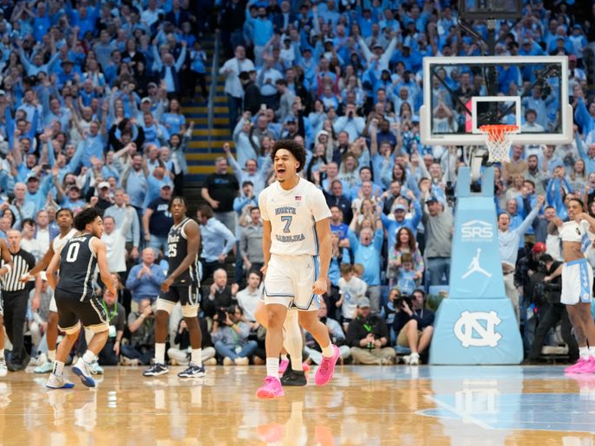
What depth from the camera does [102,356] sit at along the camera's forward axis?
16048 mm

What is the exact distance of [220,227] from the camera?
1736 cm

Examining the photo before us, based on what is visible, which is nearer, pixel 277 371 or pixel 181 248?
pixel 277 371

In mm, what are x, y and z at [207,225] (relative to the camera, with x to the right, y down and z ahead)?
(-1504, 36, 17389)

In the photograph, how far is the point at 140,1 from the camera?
2453 cm

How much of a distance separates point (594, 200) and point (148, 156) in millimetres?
7787

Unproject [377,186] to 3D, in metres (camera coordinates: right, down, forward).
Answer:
(1.36, -0.63, 17.80)

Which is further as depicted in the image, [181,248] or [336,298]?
[336,298]

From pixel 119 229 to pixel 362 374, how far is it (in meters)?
5.56

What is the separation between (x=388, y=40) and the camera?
2286 centimetres

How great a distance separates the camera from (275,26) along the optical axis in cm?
2358

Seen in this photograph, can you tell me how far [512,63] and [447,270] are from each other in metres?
3.71

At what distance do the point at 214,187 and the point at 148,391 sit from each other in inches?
307

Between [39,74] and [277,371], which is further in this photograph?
[39,74]

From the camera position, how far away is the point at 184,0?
2413 cm

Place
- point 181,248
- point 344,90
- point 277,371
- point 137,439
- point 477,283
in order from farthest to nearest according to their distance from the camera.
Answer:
point 344,90 > point 477,283 > point 181,248 > point 277,371 > point 137,439

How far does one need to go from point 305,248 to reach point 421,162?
8.56 meters

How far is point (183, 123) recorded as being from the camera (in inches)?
832

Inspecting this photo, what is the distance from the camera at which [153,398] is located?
10.2 metres

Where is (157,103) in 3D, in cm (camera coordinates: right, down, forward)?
(-284, -244, 2123)

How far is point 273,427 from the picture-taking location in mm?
7741

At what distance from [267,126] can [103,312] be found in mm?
8953

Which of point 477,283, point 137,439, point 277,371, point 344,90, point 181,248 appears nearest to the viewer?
point 137,439
